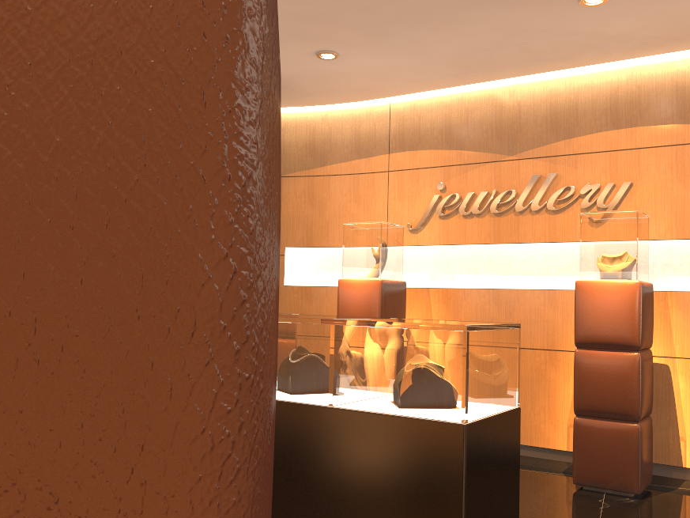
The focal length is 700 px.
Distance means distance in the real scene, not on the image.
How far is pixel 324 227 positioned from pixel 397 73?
5.99 feet

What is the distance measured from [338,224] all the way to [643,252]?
3.09 metres

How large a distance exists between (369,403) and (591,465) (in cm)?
277

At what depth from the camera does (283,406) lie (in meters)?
3.11

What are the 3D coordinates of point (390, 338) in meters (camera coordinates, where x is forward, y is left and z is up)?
(2.84, -0.19, -0.32)

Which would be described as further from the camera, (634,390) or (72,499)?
(634,390)

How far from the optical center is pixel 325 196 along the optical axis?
7273 mm

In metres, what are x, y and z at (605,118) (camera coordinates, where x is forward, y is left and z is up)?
(5.84, -2.17, 1.17)

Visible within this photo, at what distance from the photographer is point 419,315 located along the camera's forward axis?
6.67 m

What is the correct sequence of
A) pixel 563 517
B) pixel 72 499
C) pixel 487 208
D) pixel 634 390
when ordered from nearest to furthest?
pixel 72 499
pixel 563 517
pixel 634 390
pixel 487 208

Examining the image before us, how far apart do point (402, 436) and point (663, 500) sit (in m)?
2.93

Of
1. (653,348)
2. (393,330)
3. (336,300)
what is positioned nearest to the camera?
(393,330)

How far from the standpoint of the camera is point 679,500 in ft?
15.7

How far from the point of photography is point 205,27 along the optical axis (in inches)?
10.5

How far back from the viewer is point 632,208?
5676 millimetres

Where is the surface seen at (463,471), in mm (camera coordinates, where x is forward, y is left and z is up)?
(2632, -447, -801)

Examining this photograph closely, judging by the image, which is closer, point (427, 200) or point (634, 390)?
point (634, 390)

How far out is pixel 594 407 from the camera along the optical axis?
495cm

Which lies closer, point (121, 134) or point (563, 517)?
point (121, 134)

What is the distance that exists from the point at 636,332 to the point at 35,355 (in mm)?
5084

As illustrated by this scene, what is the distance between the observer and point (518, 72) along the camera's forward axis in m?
6.06

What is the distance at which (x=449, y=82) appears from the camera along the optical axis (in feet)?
21.0

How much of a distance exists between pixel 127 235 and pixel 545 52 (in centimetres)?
581
